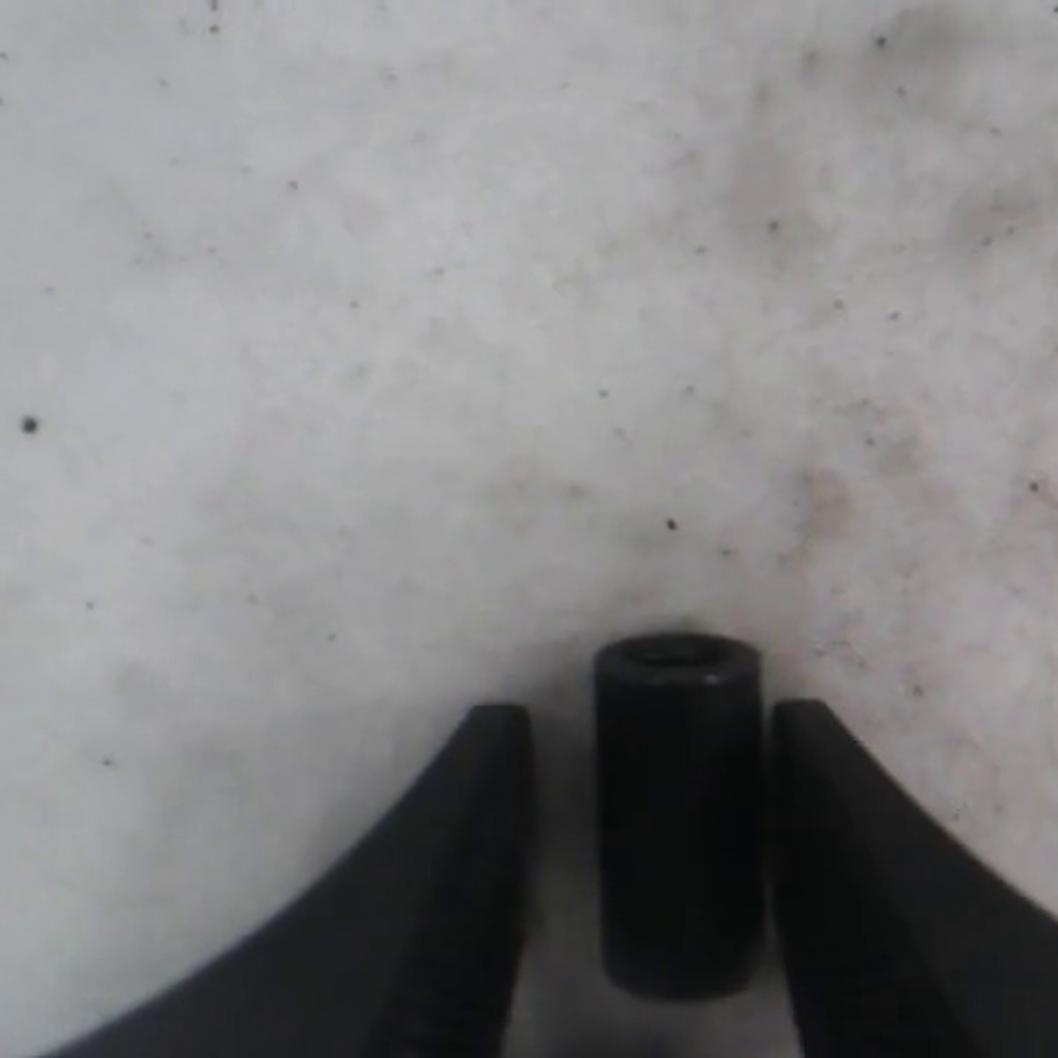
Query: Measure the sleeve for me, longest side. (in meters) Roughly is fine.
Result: 0.04 m.
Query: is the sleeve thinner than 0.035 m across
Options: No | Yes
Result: Yes
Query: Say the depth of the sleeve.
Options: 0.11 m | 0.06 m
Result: 0.11 m
